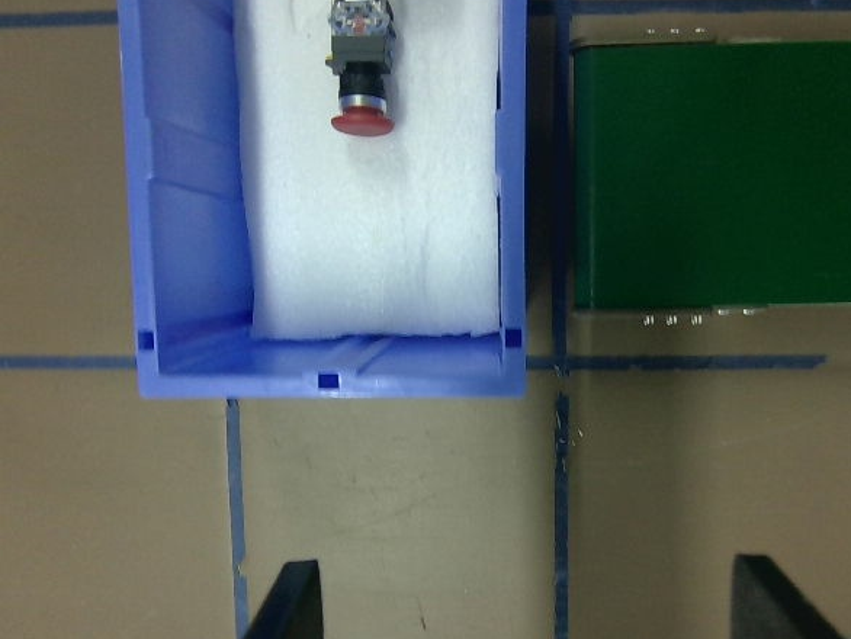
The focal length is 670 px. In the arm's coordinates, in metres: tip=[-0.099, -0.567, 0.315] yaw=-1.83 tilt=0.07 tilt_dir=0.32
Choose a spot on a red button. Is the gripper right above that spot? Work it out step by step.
Red button: at (359, 119)
Where the gripper would land: (506, 386)
Error right in the image ~ -0.085 m
Error up in the image ~ 0.173 m
Image right, in the arm's axes = (cos(yaw), sin(yaw)) = (cos(-1.83), sin(-1.83)) = (-0.256, -0.967)
Image up, in the arm's axes = (-sin(yaw), cos(yaw)) = (0.967, -0.256)
Move = error right * image right + error up * image up = -0.085 * (-0.256, -0.967) + 0.173 * (0.967, -0.256) = (0.189, 0.038) m
Target = tip + move = (-0.099, -0.567) + (0.189, 0.038) = (0.090, -0.529) m
Length of the move = sqrt(0.189**2 + 0.038**2) = 0.193 m
Lined up (within 0.02 m)? 0.193 >= 0.02, so no
